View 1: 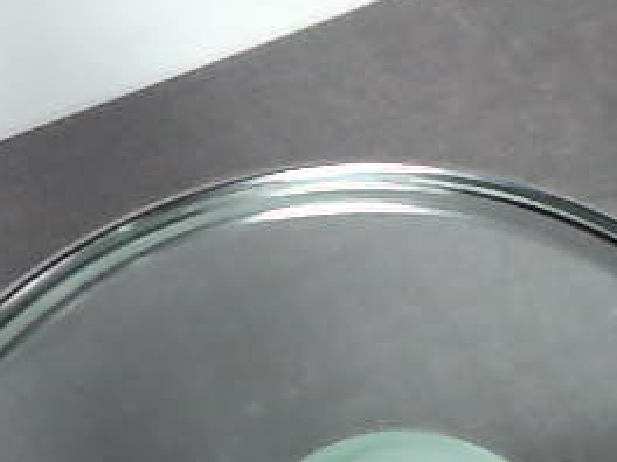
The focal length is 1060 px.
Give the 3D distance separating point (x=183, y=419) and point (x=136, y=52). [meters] Close to 0.220 meters.
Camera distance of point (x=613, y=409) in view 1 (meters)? It's about 0.479 meters away.
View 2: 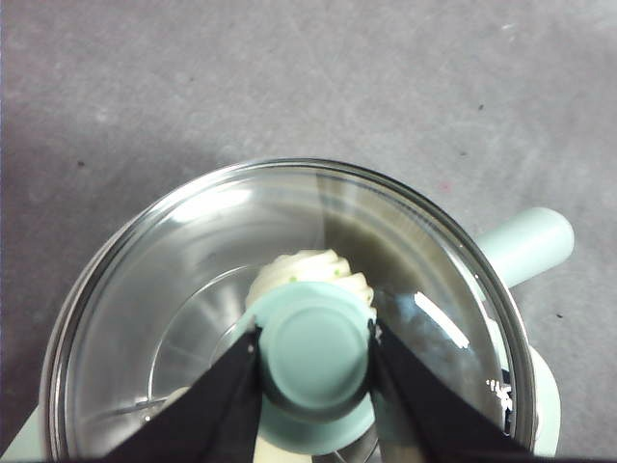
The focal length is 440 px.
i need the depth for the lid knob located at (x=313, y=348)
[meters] It's roughly 0.104 meters from the lens.
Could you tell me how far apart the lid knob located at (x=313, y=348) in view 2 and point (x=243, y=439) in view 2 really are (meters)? ~0.026 meters
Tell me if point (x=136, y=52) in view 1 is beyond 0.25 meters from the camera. Yep.
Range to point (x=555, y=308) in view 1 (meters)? Its depth is about 0.504 meters.
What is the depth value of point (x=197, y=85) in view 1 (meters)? Looks like 0.620 meters.
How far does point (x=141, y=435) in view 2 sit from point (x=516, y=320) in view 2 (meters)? I get 0.136 meters.
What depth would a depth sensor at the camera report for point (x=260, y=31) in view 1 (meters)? Approximately 0.629 meters.
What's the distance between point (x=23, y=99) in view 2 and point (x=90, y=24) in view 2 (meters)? My estimate is 0.077 meters.
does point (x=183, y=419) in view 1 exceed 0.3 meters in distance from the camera Yep.
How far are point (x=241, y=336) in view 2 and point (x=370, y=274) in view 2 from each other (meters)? It comes to 0.082 meters.
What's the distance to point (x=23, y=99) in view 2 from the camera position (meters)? 0.307 meters.
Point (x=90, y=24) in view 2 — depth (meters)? It's about 0.334 meters away.
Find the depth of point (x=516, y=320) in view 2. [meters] Estimated at 0.162 meters.
